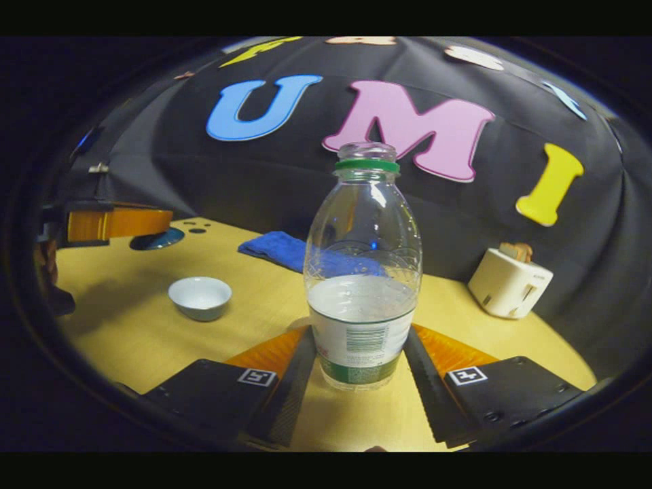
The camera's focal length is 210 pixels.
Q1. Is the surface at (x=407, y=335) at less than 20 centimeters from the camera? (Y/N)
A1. Y

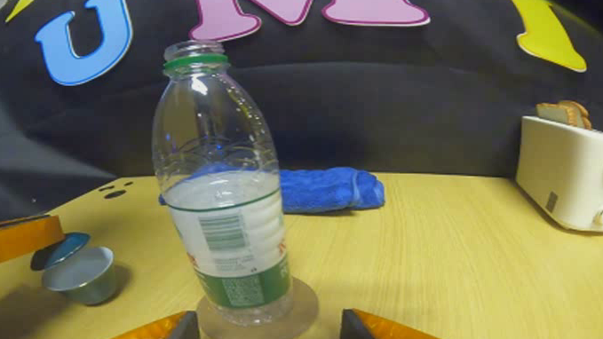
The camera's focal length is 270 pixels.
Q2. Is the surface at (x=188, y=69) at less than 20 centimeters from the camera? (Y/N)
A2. Y

